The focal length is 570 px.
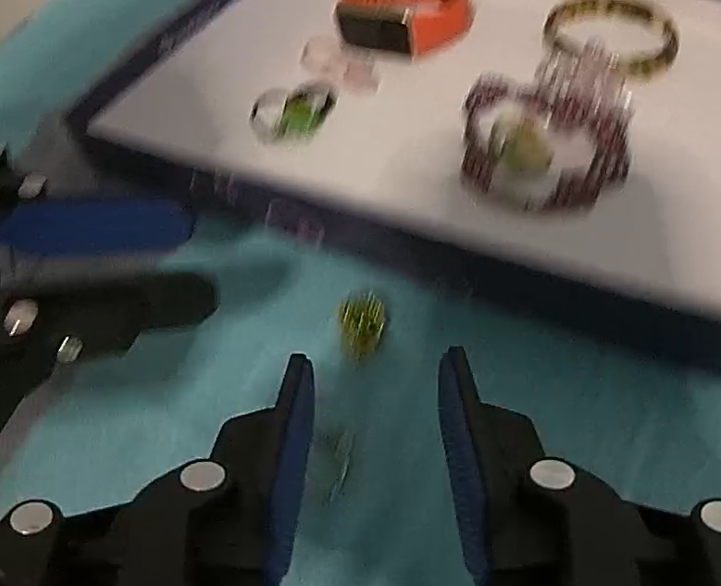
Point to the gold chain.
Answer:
(363, 322)

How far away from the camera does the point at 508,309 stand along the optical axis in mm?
152

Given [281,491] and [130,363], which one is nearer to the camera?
[281,491]

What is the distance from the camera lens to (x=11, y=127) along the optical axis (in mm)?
307

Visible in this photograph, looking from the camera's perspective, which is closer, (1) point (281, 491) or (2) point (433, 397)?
(1) point (281, 491)

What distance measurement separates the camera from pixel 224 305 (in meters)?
0.184

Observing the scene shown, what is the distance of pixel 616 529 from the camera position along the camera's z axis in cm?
6.6

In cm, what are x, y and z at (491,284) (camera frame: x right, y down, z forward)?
(3.4, -0.2, 14.7)

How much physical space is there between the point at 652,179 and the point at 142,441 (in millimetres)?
185

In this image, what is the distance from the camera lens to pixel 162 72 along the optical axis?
263 mm

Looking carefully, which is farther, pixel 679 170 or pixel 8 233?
pixel 679 170

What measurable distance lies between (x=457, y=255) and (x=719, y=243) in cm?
8.7

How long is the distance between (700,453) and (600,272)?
0.062 metres

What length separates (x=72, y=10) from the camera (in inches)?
16.66

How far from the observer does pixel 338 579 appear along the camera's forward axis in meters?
0.127

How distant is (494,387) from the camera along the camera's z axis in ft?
0.480

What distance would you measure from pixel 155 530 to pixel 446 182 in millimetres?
153

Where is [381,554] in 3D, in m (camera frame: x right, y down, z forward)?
(0.005, 0.064, 0.128)
